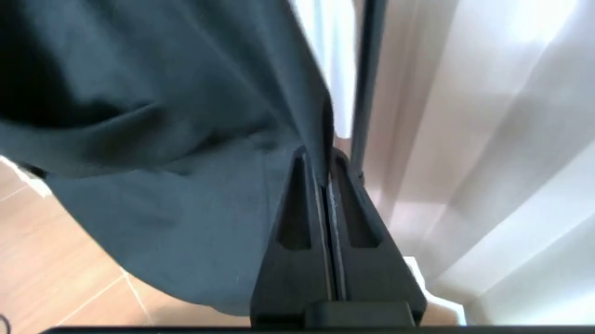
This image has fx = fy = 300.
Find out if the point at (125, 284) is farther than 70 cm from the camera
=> yes
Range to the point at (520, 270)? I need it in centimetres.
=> 76.3 cm
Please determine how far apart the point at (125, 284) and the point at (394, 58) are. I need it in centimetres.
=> 123.9 cm
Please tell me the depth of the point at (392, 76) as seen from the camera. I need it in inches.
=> 23.1 in
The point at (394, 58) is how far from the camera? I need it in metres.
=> 0.557 m
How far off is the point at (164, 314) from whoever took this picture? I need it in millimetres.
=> 1105 mm
